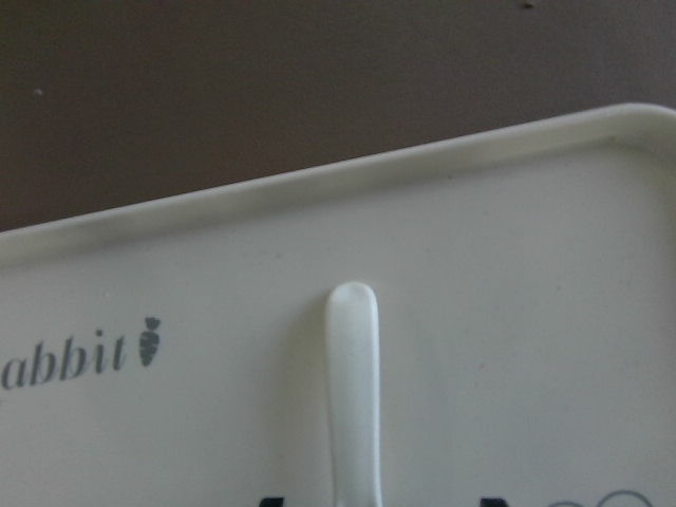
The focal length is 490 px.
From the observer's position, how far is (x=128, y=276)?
0.560ft

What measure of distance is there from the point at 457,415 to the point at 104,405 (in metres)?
0.123

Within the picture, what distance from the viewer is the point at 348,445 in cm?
16.3

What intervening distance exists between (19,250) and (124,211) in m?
0.041

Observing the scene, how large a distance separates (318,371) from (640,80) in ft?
0.476

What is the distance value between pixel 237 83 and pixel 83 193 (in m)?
0.067

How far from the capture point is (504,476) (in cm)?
16.2

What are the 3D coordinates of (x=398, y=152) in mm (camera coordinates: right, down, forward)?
(20, -33, 164)

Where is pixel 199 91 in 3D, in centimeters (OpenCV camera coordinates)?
(-4.9, -5.6, 17.1)

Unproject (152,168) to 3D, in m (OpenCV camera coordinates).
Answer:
(-0.066, -0.029, 0.172)

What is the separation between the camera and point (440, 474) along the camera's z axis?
164 mm

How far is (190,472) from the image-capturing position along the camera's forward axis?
16.9 cm

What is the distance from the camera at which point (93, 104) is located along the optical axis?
173 millimetres

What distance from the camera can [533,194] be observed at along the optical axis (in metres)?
0.163

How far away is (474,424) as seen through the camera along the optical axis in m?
0.163

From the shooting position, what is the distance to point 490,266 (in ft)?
0.536

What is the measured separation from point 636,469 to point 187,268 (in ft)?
0.539
